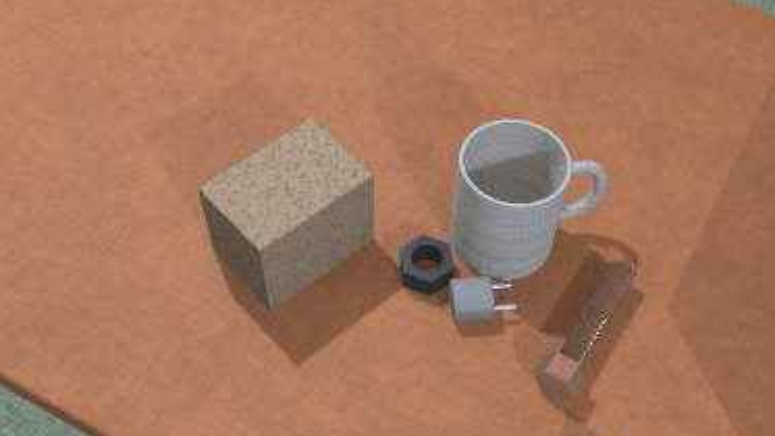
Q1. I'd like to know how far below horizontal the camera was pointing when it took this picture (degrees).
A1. 54°

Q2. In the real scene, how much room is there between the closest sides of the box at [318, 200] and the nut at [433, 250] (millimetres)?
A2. 30 mm

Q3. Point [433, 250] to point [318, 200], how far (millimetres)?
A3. 109 mm

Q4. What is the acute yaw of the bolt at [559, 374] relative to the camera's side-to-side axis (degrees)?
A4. 57°

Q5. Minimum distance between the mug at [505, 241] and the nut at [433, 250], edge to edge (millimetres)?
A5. 7 mm

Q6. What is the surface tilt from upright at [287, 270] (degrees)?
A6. 0°

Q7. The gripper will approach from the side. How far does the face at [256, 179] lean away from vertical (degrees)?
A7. 90°

